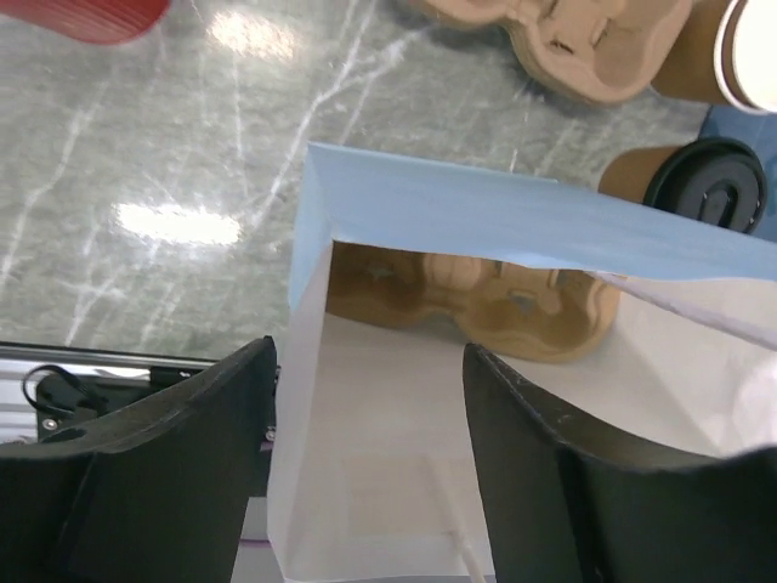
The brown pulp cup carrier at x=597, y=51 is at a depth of 35 centimetres.
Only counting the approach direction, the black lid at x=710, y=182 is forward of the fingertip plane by 18 centimetres.
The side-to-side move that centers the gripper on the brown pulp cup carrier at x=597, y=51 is 16 centimetres right.
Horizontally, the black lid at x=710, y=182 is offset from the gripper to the right.
